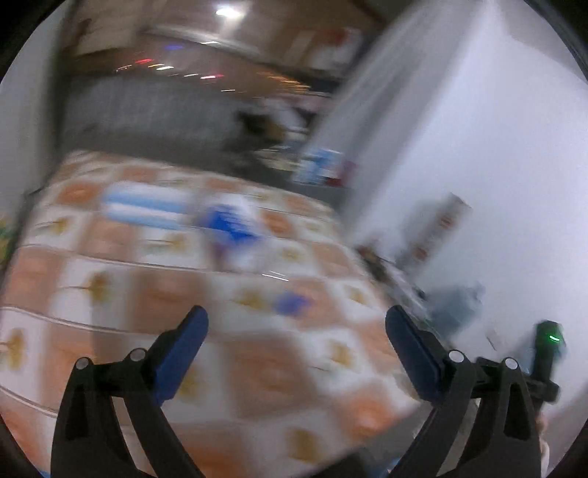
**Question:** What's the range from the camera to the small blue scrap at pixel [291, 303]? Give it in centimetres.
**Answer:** About 32.2 cm.

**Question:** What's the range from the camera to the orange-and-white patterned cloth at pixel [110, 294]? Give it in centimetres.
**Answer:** About 18.4 cm.

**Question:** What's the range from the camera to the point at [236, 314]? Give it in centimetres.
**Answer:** About 26.2 cm.

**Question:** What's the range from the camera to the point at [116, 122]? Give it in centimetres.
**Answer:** About 129.3 cm.

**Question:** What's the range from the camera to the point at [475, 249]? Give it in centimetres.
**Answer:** About 114.5 cm.

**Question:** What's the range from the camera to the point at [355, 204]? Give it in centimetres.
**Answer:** About 136.5 cm.

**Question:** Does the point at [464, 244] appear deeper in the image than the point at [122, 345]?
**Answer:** Yep.

